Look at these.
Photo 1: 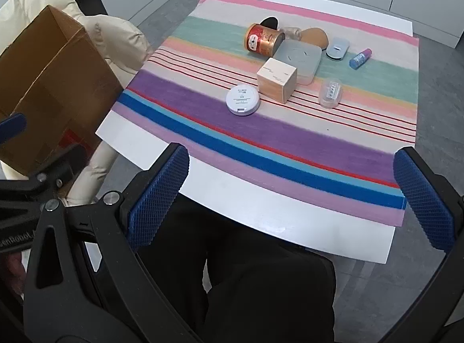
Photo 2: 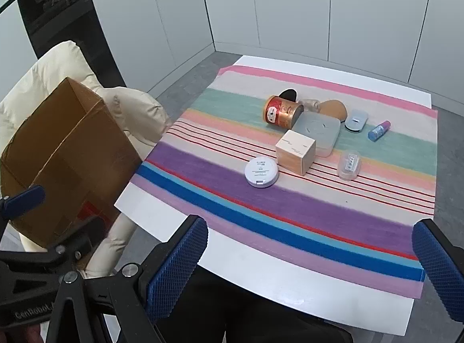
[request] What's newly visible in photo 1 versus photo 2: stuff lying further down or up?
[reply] down
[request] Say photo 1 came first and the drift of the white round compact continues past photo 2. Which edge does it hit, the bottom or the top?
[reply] the bottom
